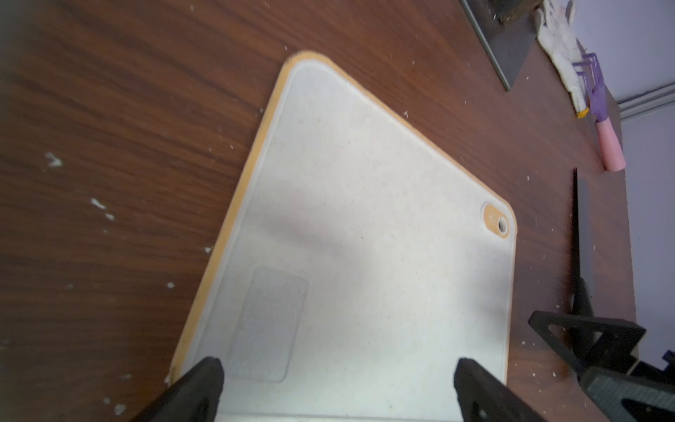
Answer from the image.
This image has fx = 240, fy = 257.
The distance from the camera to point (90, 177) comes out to four inches.
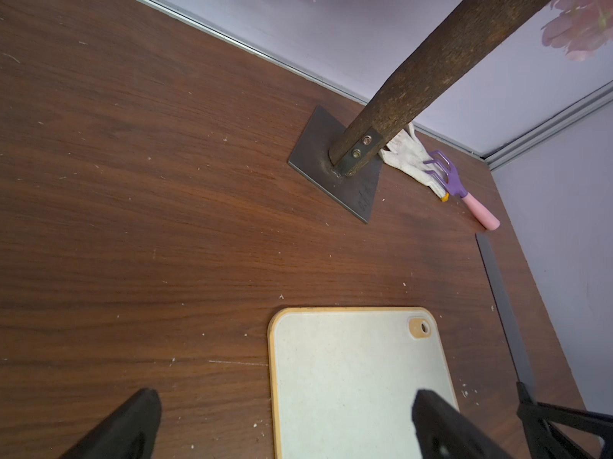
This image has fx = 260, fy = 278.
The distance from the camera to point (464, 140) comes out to twenty-seven inches.
